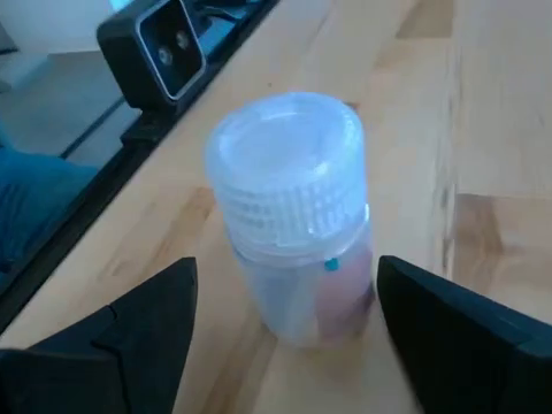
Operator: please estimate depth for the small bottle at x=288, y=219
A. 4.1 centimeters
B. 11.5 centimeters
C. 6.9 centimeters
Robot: C.
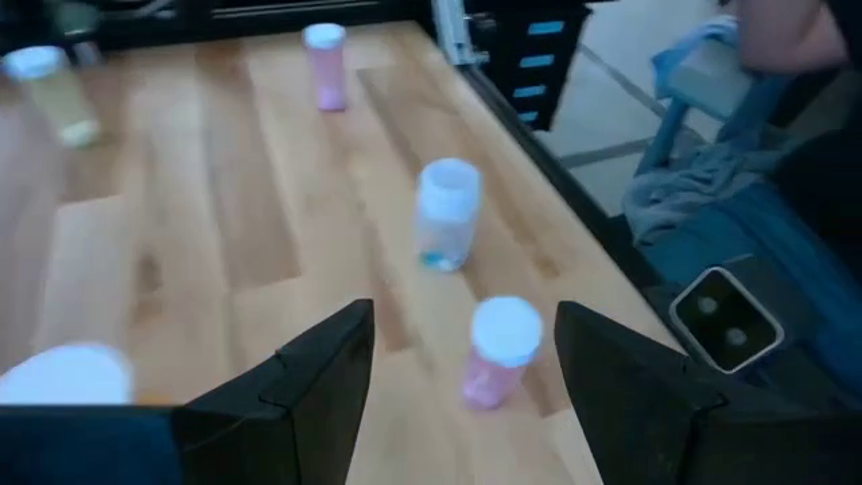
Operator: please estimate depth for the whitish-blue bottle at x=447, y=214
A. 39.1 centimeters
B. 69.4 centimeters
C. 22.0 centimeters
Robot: C.
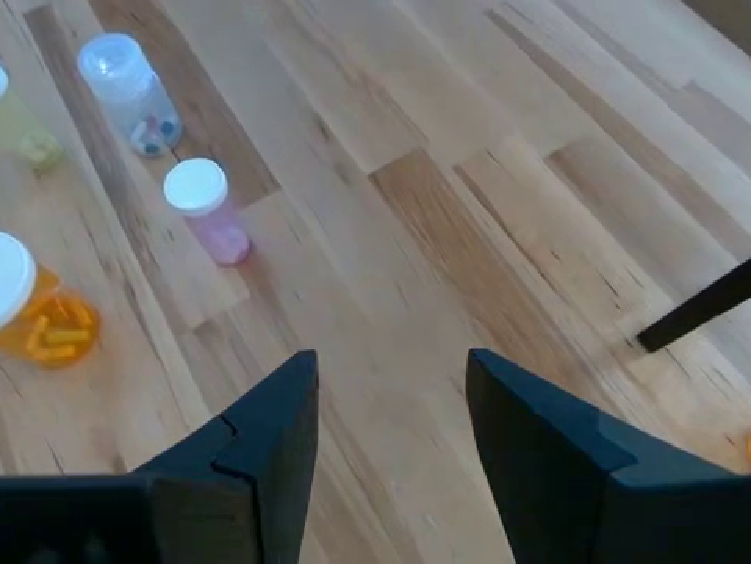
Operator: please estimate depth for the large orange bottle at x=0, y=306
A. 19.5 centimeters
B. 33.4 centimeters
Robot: A.
